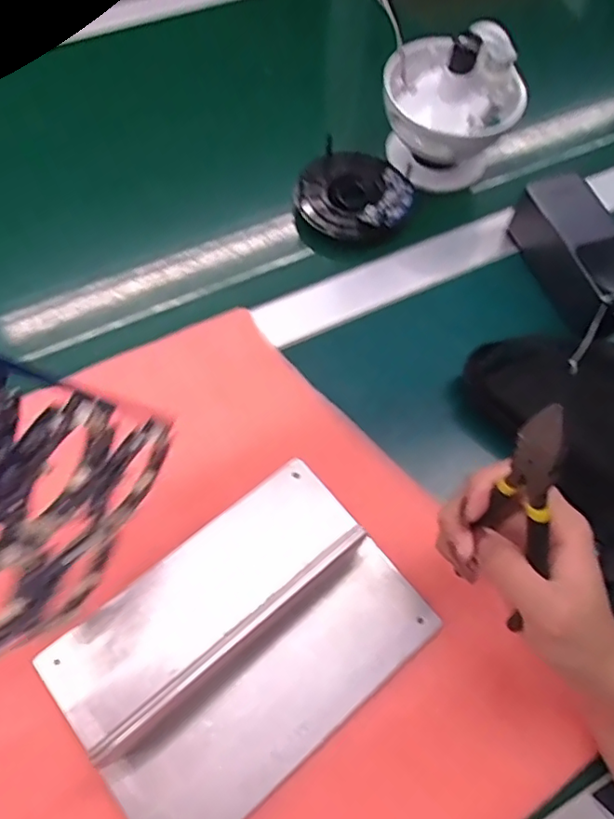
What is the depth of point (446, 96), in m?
0.460
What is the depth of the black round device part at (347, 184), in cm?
51.9
